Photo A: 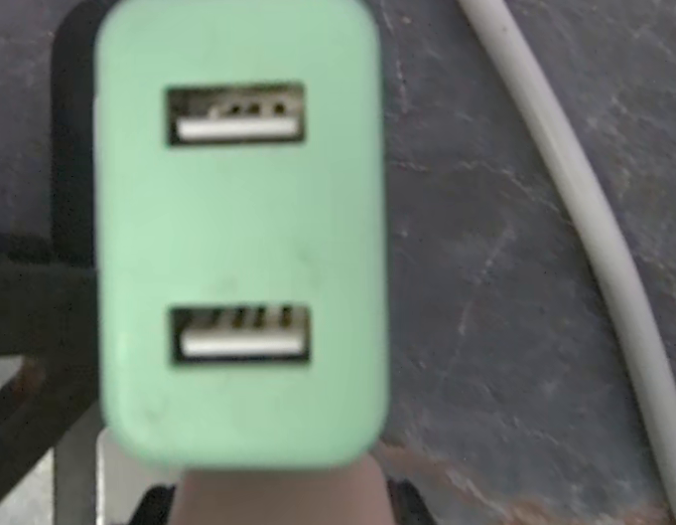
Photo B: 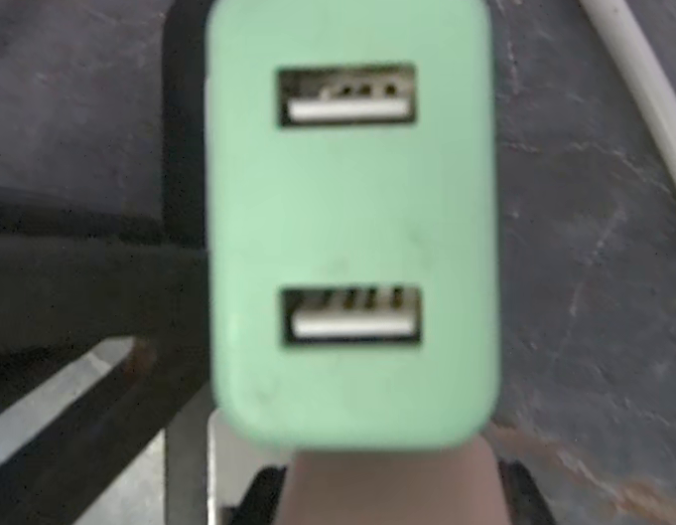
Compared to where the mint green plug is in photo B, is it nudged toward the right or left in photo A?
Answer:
left
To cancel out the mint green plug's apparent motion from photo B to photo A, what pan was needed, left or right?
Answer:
left
